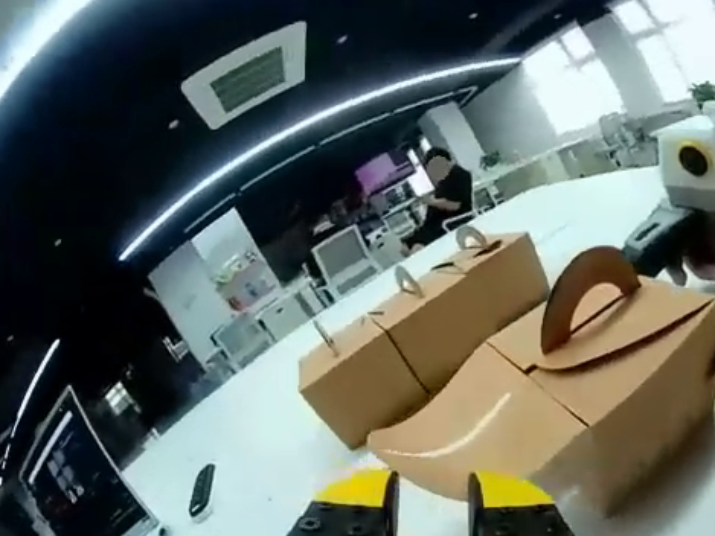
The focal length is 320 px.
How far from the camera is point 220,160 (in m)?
3.426

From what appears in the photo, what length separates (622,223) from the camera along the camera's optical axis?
38.6 cm

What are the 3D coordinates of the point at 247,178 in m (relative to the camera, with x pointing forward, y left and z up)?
(4.699, 1.736, 1.413)

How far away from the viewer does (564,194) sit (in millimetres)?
773

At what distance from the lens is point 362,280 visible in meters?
2.717

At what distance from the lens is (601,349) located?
0.102 metres

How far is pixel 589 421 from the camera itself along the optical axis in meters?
0.080

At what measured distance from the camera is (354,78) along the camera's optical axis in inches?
127.37

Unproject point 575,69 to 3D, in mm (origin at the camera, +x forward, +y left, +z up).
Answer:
(3246, -2849, 3129)

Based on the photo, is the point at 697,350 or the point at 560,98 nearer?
the point at 697,350

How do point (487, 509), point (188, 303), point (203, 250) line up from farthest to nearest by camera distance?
point (188, 303)
point (203, 250)
point (487, 509)

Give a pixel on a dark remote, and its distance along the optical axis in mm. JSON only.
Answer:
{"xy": [200, 489], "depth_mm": 347}

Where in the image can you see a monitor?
(81, 483)

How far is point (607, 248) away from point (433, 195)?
2510 millimetres

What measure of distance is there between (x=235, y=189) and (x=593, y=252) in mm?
5201

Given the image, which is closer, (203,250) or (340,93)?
(340,93)

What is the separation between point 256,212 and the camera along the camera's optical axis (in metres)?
4.801

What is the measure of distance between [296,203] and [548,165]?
3.635 meters

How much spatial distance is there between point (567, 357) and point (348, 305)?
0.814m
